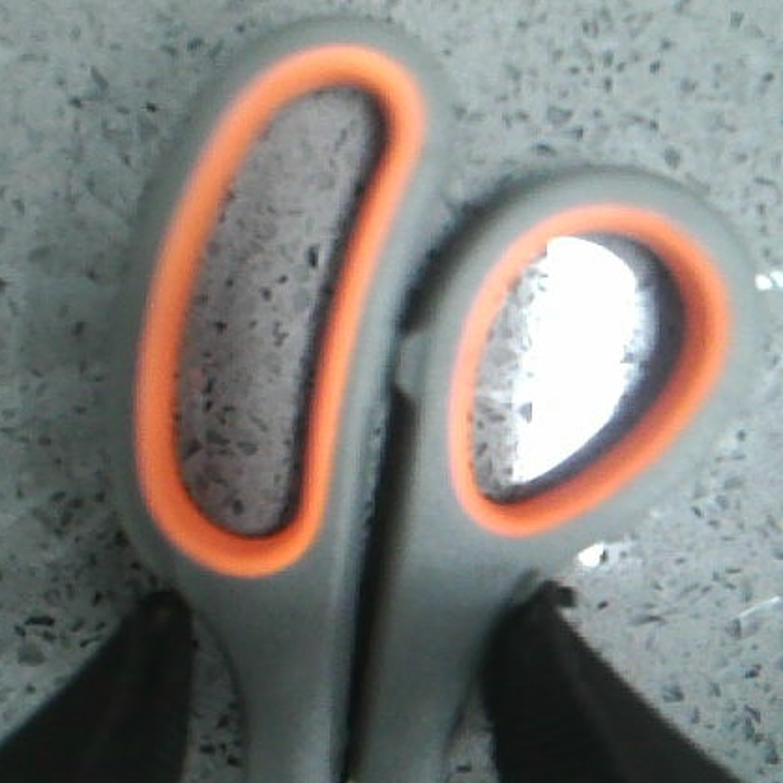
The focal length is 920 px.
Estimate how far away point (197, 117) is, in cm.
11.7
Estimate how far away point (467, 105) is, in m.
0.12
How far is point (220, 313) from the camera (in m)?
0.12
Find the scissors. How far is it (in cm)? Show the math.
Location: (356, 639)
Endpoints: (150, 563), (718, 428)
Size in the image = sqrt((718 - 150)**2 + (563 - 428)**2) = 584 px
True size ~ 7.5 cm
Distance from the camera = focal length * true size / size in the image = 920 * 7.5 / 584 = 11.8 cm
